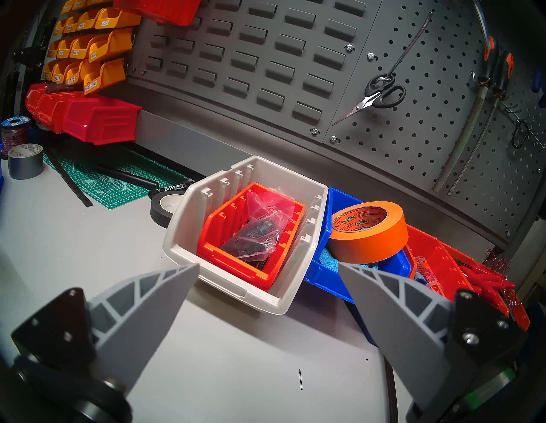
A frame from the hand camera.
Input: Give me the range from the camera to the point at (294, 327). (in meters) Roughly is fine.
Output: 0.28 m.
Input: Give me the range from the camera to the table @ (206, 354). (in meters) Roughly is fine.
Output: 0.21 m.
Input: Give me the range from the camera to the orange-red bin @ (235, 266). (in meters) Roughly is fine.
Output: 0.25 m.
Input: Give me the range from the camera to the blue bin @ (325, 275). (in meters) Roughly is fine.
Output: 0.23 m.
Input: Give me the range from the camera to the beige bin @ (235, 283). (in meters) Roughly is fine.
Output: 0.21 m.
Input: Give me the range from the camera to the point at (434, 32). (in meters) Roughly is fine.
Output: 0.25 m.
